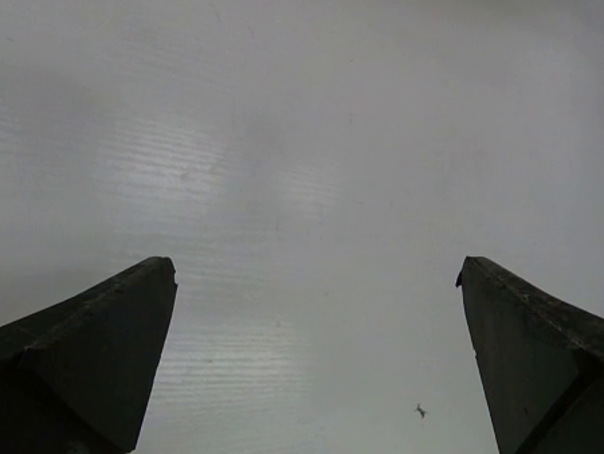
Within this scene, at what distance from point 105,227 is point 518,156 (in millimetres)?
339

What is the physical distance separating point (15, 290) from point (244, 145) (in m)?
0.129

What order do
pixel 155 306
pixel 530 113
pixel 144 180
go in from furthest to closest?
1. pixel 530 113
2. pixel 144 180
3. pixel 155 306

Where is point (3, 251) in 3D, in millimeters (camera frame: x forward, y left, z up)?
(227, 124, -10)

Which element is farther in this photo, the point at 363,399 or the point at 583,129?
the point at 583,129

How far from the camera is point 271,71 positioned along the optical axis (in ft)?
0.972

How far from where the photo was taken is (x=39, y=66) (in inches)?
9.10

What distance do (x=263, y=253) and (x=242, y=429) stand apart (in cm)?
9.8

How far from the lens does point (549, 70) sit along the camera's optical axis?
462mm

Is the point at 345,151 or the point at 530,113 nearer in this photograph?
the point at 345,151

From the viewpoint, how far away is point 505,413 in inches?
4.47

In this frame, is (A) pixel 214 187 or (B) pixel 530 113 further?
(B) pixel 530 113

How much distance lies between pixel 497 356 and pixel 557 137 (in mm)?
420

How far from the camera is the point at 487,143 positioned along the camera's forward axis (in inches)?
16.18

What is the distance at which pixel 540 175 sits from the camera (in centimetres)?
45.6

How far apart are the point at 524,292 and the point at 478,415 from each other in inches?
13.88

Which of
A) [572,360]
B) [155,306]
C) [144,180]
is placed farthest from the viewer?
[144,180]

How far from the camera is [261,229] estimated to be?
296 mm

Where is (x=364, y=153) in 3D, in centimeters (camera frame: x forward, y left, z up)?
(33.8, -4.1, 4.7)

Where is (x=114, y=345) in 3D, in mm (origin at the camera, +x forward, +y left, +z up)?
(115, 40, -25)

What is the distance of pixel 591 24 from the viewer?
50.3cm

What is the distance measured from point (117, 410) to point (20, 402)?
0.036 m

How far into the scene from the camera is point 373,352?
0.349m
